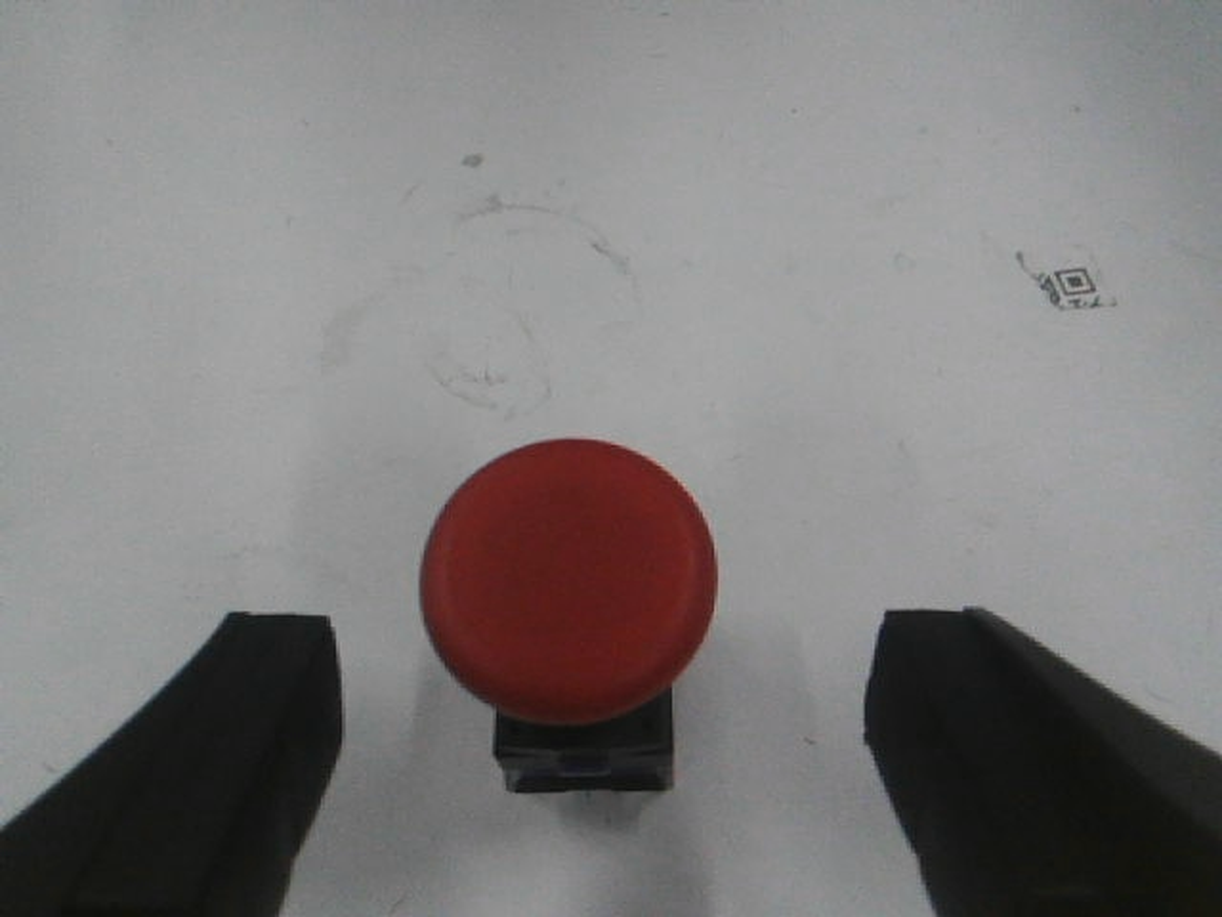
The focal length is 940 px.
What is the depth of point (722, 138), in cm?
25.8
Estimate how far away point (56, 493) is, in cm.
21.3
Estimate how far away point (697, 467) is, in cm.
21.3
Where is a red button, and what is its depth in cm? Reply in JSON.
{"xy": [569, 568], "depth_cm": 12.2}
